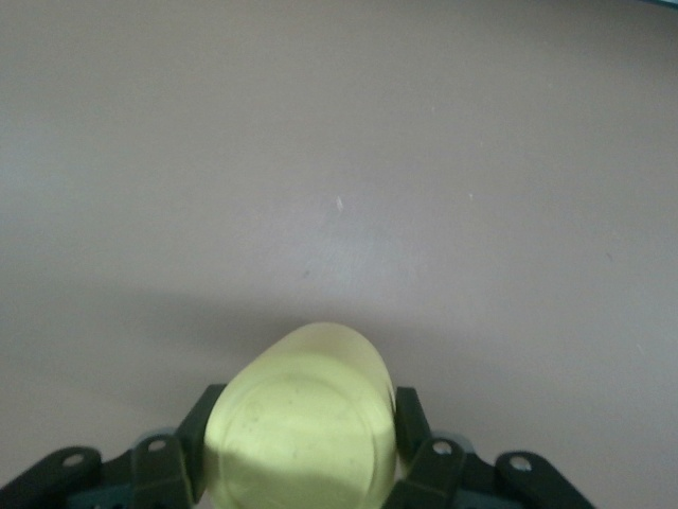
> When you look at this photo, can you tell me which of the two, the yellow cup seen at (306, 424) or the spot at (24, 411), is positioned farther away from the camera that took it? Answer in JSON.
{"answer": "spot at (24, 411)"}
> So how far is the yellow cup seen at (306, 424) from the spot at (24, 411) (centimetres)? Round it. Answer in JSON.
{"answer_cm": 26}
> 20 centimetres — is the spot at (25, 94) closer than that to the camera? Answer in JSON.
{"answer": false}
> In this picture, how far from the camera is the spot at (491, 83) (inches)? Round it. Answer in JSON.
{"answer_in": 12}
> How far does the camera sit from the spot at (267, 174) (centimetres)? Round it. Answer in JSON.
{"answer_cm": 29}
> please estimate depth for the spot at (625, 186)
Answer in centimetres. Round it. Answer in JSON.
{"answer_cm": 29}
